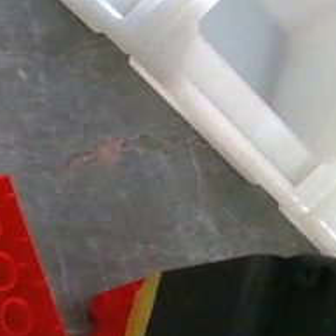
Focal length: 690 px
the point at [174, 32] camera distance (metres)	0.31
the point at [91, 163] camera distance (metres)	0.31
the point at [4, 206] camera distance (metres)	0.23
